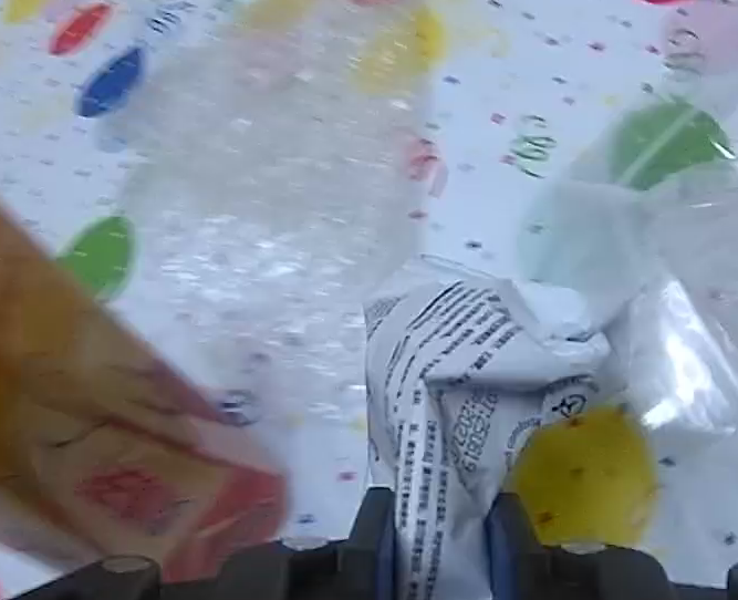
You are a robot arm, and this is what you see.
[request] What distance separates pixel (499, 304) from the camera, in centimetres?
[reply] 14 cm
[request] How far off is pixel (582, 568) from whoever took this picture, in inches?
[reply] 4 in
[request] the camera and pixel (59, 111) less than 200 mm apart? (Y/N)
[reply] N
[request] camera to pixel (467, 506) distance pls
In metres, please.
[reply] 0.13 m
